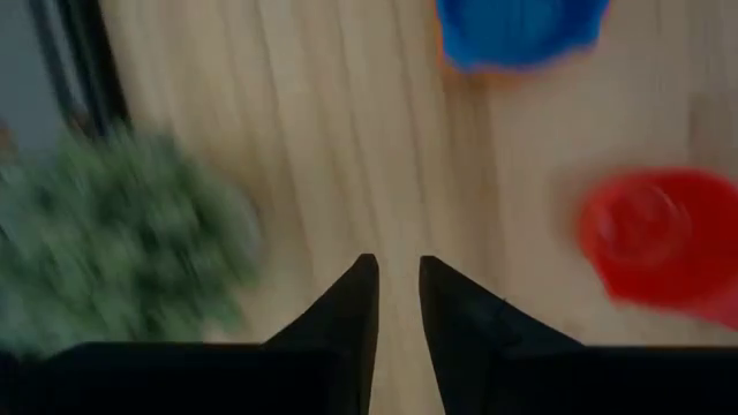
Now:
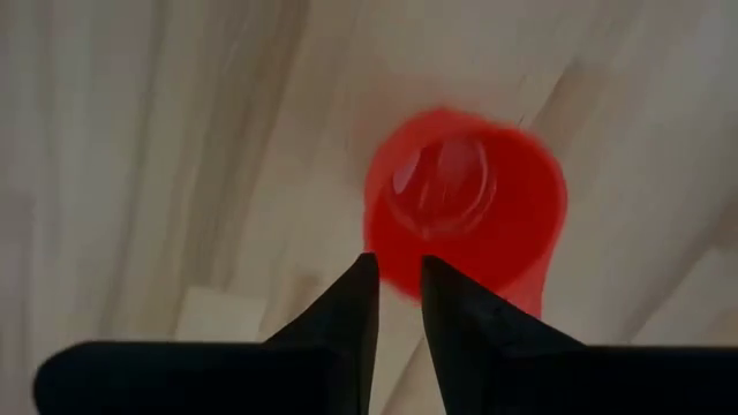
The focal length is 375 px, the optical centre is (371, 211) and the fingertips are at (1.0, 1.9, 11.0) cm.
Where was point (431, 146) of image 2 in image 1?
[617, 203]
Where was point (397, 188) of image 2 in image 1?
[606, 240]
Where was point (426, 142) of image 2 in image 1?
[611, 201]
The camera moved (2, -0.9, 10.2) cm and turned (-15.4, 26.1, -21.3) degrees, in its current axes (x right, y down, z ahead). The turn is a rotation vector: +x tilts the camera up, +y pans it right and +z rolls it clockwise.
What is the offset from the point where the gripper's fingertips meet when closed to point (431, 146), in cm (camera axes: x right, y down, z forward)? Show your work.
Match in image 1: (617, 203)
Lens distortion: small, but there's too little parallax to triangulate reliably
Depth by eye ≈ 16.2 cm
Right of the camera = (x - centre x) × depth / focal length = (431 - 371) × 16.2 / 375 = 2.6 cm
Down from the camera = (y - centre y) × depth / focal length = (146 - 211) × 16.2 / 375 = -2.8 cm
From the fingertips = (right, down, depth) - fingertips = (2.6, -2.8, 16.2) - (1.0, 1.9, 11.0) = (1.6, -4.7, 5.2) cm
If I closed now, would that point be between the fingertips? no
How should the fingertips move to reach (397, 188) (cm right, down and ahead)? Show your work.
Match in image 1: (606, 240)
Lens distortion: small, but there's too little parallax to triangulate reliably
Depth by eye ≈ 16.9 cm
Right of the camera = (x - centre x) × depth / focal length = (397 - 371) × 16.9 / 375 = 1.2 cm
Down from the camera = (y - centre y) × depth / focal length = (188 - 211) × 16.9 / 375 = -1.0 cm
From the fingertips = (right, down, depth) - fingertips = (1.2, -1.0, 16.9) - (1.0, 1.9, 11.0) = (0.2, -2.9, 5.9) cm
If I closed now, would that point be between the fingertips? no
